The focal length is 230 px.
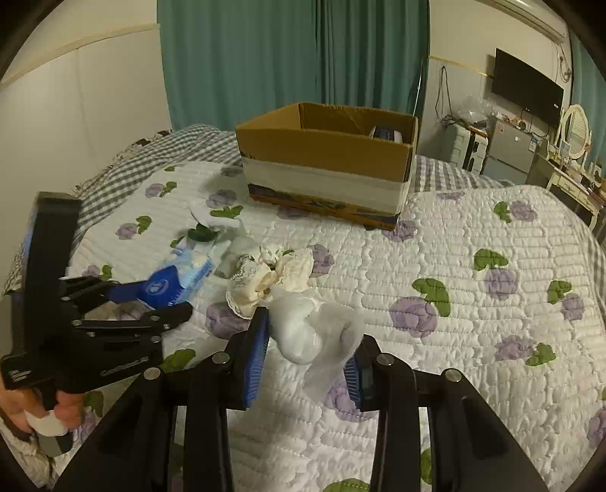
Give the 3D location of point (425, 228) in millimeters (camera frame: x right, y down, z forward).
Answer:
(151, -32, 257)

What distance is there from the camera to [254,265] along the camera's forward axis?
0.225 meters

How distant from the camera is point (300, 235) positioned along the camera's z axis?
0.285m

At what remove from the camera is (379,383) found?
0.220 ft

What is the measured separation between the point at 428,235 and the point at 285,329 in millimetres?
224

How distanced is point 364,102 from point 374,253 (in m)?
2.033

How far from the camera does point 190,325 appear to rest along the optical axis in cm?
20.3

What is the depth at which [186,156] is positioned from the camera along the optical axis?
0.453 meters

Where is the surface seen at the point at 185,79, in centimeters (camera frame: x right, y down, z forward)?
(-49.2, -73.3, 68.2)

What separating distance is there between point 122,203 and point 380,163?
1.496 ft

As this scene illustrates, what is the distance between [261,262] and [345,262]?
8.9 centimetres

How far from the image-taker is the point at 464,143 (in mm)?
1172

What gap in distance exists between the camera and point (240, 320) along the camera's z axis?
0.211 m

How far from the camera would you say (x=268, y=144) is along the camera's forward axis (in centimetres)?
25.4

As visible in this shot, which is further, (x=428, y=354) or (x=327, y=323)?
(x=428, y=354)

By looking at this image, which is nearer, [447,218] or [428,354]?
[428,354]

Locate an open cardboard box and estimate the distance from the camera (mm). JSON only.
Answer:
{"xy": [325, 166], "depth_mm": 246}

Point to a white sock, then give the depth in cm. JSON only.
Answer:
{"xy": [306, 333], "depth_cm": 9.7}
